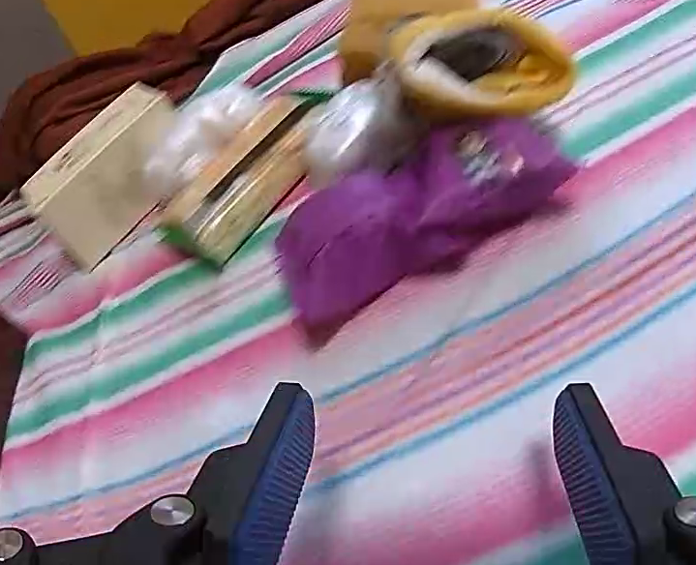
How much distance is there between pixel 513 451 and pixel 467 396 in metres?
0.02

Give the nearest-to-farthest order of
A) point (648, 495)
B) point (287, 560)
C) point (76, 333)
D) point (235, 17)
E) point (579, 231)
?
point (648, 495), point (287, 560), point (579, 231), point (76, 333), point (235, 17)

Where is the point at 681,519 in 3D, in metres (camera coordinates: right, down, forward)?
(0.043, 0.033, 0.065)

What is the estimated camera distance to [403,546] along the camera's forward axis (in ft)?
0.49

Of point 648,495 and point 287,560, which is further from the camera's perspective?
point 287,560

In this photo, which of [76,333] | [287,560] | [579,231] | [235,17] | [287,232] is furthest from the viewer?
[235,17]

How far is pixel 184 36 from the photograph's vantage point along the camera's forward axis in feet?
1.34

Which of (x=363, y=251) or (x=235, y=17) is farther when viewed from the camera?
(x=235, y=17)

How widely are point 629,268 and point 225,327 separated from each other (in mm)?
156

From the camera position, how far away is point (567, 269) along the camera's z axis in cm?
17.8

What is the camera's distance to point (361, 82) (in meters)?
0.25

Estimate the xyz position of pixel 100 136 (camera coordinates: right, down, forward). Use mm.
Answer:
(-141, -78, 306)

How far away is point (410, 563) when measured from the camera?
14.6 cm

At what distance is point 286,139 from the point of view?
10.73 inches

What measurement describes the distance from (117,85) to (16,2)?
0.66 metres

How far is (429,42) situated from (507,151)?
0.158 ft

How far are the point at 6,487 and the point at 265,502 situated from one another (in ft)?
0.76

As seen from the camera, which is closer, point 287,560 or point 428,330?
point 287,560

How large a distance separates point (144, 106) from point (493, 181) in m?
0.21

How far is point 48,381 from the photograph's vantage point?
10.87 inches

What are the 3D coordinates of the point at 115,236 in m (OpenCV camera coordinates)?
(-0.133, -0.024, 0.320)

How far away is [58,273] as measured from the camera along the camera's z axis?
1.110 ft

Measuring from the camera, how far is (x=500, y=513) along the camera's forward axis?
0.14 m
